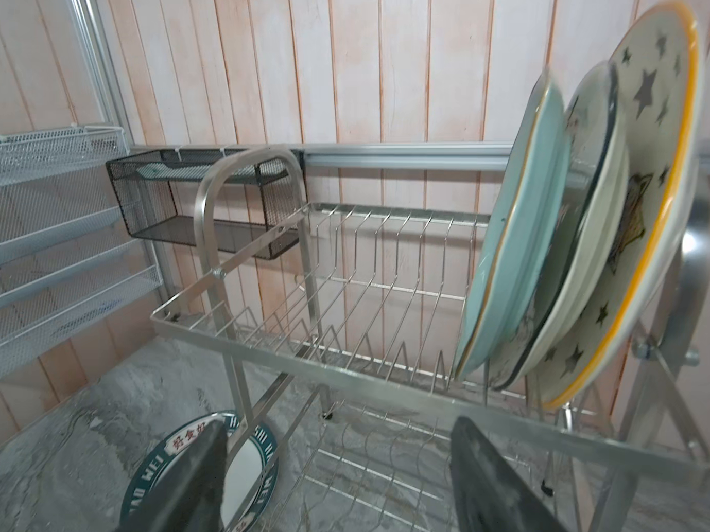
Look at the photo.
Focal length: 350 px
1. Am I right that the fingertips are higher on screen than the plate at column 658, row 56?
No.
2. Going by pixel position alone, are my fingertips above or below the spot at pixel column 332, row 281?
The fingertips appear below the spot at pixel column 332, row 281 in the picture.
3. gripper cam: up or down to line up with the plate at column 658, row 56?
Up, toward the plate at column 658, row 56.
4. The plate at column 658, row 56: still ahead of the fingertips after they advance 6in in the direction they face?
no
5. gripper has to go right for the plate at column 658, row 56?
yes
